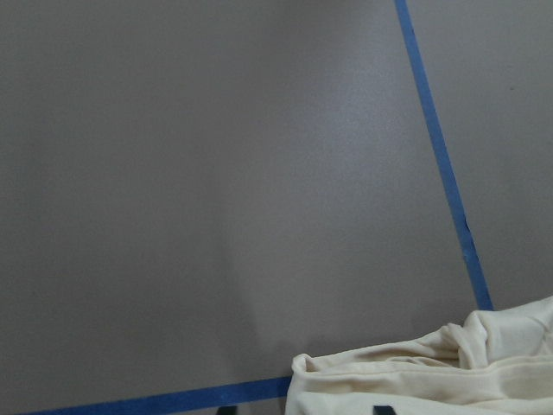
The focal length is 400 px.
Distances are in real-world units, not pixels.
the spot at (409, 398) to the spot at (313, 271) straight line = 85 mm
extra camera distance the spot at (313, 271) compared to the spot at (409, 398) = 33 mm
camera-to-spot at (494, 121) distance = 297 mm
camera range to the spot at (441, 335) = 236 mm
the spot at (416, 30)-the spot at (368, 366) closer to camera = the spot at (368, 366)
